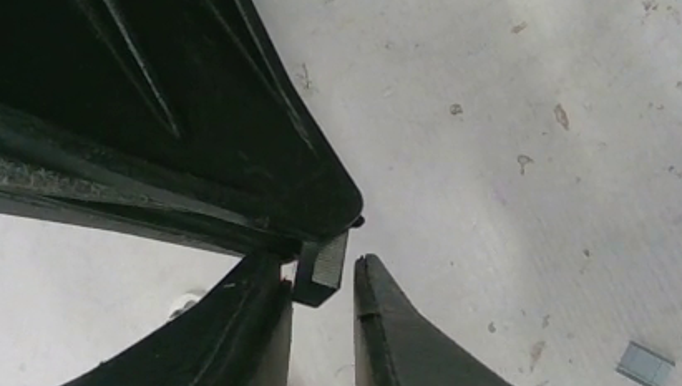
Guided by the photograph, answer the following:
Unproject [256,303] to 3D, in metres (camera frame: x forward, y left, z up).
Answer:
(0.110, 0.013, -0.017)

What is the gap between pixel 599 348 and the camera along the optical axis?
0.287 metres

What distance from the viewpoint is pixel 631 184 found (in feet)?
0.929

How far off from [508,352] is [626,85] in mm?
119

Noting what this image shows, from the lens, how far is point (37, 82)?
114 millimetres

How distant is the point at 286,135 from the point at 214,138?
14mm

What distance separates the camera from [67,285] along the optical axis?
400 mm

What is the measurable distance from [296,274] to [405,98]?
0.192 metres

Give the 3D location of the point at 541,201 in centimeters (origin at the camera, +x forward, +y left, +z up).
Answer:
(29.7, -8.3, -0.3)

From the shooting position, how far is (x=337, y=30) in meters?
0.336

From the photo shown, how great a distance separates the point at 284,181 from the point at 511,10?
20.6 cm

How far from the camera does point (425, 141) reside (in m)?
0.318

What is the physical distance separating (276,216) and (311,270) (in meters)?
0.016

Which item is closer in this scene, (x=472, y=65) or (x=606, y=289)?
(x=606, y=289)

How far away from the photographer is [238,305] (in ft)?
0.356

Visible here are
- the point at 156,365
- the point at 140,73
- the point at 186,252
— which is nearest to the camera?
the point at 156,365

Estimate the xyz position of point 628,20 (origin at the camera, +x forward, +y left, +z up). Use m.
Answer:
(0.285, -0.115, 0.069)

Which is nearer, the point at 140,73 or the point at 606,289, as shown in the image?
the point at 140,73

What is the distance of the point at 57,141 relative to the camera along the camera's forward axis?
0.113 meters

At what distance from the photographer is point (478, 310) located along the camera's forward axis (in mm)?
307

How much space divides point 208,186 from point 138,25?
0.099 feet

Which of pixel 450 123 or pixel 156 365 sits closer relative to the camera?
pixel 156 365

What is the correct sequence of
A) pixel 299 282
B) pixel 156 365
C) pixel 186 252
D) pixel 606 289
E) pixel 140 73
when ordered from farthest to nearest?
pixel 186 252, pixel 606 289, pixel 299 282, pixel 140 73, pixel 156 365
